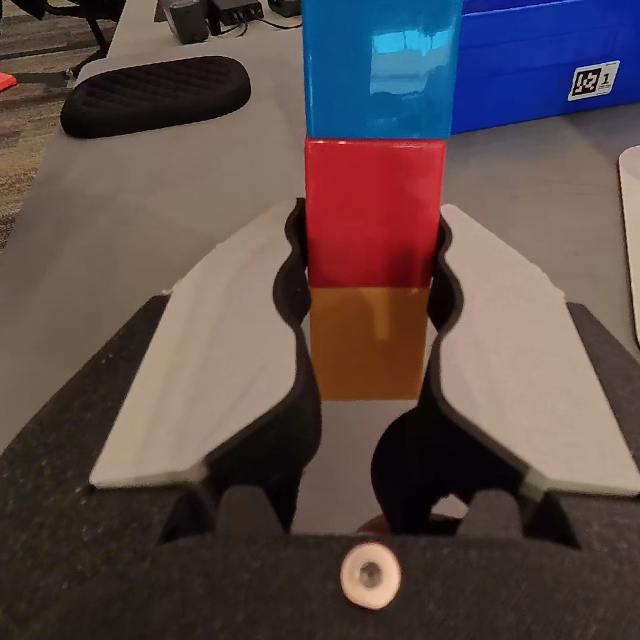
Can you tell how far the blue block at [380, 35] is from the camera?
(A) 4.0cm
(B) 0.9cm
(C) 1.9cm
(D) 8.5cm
D
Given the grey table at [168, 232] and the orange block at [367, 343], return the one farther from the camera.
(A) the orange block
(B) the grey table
B
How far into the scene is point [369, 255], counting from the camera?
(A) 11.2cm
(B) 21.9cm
A
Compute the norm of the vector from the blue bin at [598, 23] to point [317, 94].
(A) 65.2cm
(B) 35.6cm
B
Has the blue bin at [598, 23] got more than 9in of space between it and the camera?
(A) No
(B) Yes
B
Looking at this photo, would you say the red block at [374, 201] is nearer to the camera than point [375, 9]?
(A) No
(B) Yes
A
